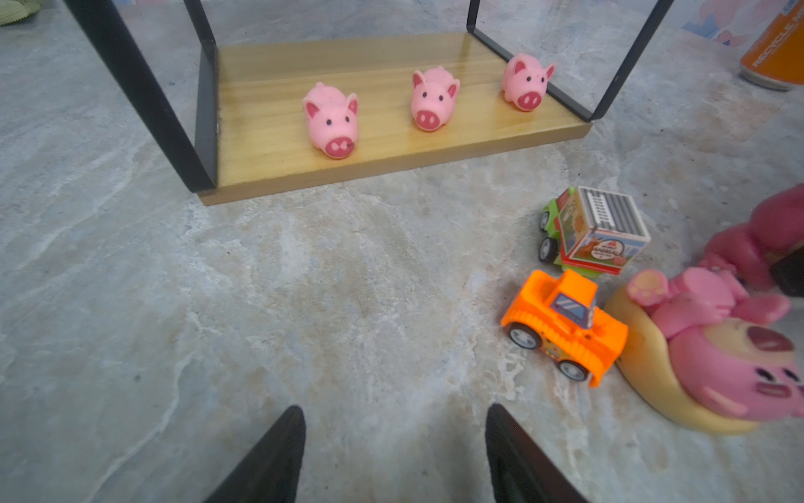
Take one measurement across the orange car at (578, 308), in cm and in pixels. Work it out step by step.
Real size ≈ 3.3 cm
Edges: (549, 354), (595, 283)
Apparent size = √((595 − 549)² + (354 − 283)²) = 85 px
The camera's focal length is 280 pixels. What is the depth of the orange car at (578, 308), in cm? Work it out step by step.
Depth = focal length × real size ÷ apparent size = 280 × 3.3 ÷ 85 = 10.9 cm
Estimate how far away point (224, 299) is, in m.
0.134
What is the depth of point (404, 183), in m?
0.189
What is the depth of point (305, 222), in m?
0.165
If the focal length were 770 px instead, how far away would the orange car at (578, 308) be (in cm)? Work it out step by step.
Depth = focal length × real size ÷ apparent size = 770 × 3.3 ÷ 85 = 29.9 cm
